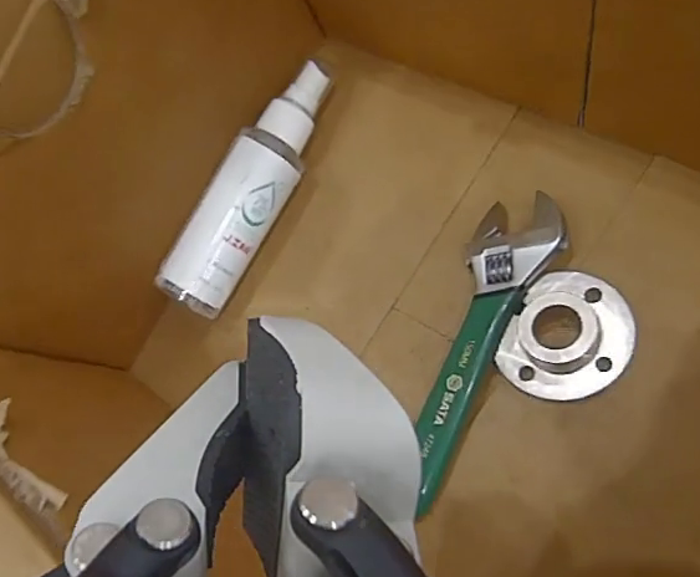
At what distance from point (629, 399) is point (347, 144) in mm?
182

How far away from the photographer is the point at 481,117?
1.012ft

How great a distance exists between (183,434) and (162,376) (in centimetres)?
24.6

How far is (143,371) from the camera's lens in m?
0.33

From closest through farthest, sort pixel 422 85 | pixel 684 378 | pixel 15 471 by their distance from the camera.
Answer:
pixel 15 471 → pixel 684 378 → pixel 422 85

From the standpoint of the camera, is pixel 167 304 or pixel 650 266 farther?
pixel 167 304

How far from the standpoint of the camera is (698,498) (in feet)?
0.80

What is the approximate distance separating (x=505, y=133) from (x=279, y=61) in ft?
0.39

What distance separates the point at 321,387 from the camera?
9.8 cm

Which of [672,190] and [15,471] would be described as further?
[672,190]

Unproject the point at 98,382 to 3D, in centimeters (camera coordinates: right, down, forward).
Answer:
(-12.9, 4.8, 28.7)

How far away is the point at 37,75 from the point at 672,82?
0.22 metres

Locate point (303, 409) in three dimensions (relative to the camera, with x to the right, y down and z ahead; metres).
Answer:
(-0.008, 0.020, 0.094)

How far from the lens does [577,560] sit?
9.81 inches

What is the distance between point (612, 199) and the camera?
0.925 ft

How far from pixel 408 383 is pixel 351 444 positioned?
0.20 metres

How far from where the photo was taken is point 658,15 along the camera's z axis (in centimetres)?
20.4

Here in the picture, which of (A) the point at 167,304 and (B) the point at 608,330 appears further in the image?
(A) the point at 167,304

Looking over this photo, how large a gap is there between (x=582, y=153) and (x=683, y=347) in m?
0.10

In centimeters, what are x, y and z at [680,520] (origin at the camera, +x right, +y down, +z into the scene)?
(13.1, 9.3, 24.3)

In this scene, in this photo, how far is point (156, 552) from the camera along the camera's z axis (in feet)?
0.24

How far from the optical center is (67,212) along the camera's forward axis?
0.25 metres

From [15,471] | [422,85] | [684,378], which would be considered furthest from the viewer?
[422,85]
